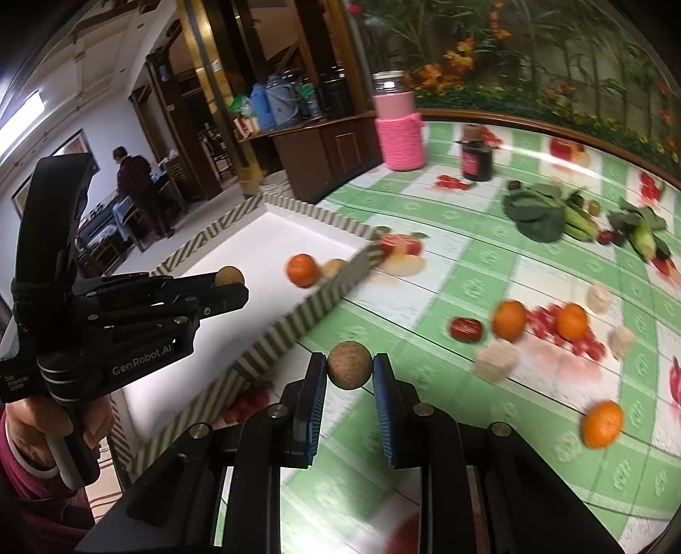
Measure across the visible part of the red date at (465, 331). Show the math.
Physical span ≈ 1.9 cm
Edges: (464, 343), (468, 317)
Apparent span = √((468 − 464)² + (343 − 317)²) = 26 px
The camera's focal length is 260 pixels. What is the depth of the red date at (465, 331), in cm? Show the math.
Distance from the camera = focal length × physical span / apparent span = 260 × 1.9 / 26 = 19.0 cm
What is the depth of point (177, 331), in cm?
10.0
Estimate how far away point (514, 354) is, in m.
0.150
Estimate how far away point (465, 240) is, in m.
0.269
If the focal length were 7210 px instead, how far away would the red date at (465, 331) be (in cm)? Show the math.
Distance from the camera = focal length × physical span / apparent span = 7210 × 1.9 / 26 = 526.9 cm
